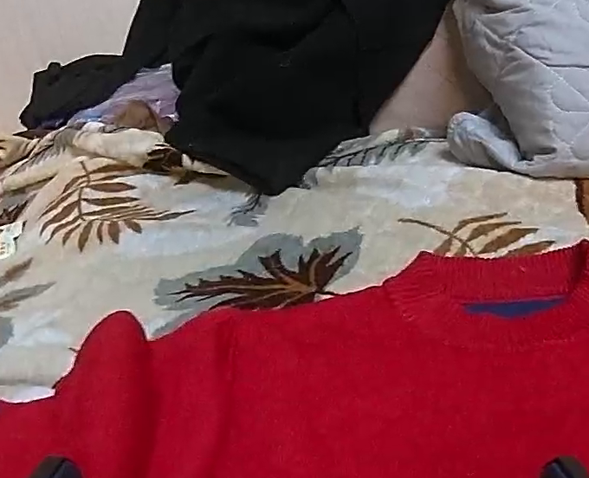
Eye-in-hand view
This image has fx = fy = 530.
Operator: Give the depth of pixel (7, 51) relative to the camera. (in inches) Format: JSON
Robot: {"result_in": 36.7}
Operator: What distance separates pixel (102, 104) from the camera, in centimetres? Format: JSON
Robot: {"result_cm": 69.9}
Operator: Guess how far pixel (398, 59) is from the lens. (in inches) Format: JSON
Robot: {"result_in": 20.3}
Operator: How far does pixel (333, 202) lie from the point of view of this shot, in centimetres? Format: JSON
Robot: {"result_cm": 43.2}
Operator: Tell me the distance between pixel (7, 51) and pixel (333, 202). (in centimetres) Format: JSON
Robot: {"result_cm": 87.6}
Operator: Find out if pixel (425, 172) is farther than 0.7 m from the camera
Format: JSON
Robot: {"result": false}
